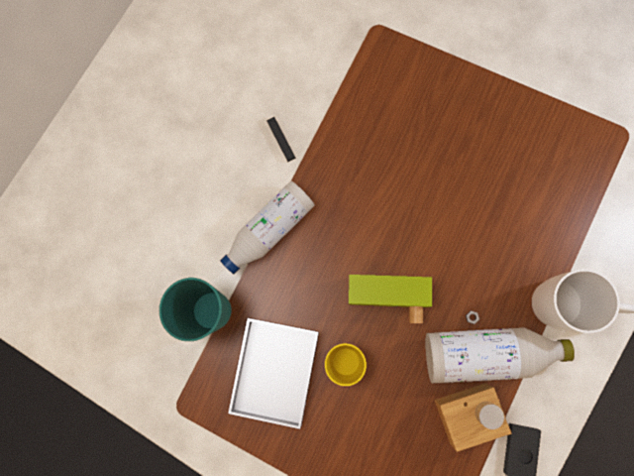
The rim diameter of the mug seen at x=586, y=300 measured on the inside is 0.074 m.
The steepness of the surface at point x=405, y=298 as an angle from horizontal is 0°.
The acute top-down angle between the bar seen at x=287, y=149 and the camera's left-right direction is 63°.
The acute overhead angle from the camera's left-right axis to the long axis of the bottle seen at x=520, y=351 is 3°.
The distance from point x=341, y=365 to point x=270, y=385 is 0.107 m.
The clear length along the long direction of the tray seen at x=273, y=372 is 0.129 m.
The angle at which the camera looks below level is 80°.
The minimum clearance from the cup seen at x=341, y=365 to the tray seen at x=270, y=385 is 0.021 m.
